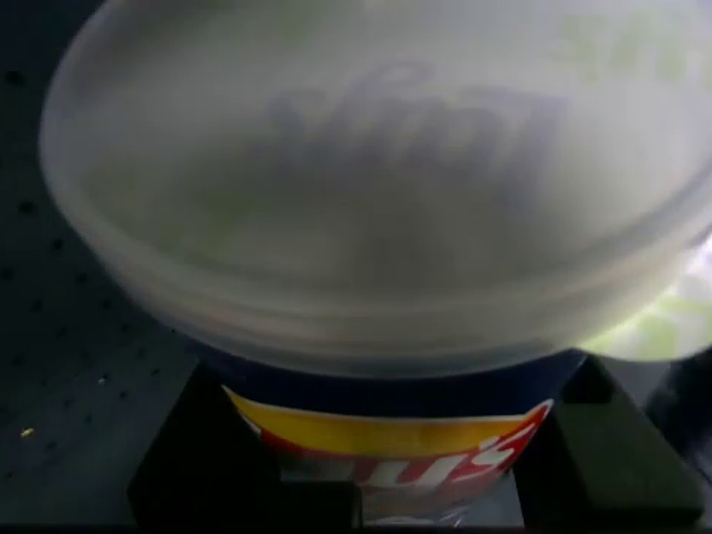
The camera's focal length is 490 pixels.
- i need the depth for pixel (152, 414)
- 33 cm
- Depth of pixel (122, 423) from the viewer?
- 32 cm
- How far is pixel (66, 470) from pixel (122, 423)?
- 4 cm
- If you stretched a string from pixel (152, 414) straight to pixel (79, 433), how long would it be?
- 5 cm
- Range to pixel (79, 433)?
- 30 cm
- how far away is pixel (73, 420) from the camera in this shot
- 30 cm
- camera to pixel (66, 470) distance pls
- 31 cm
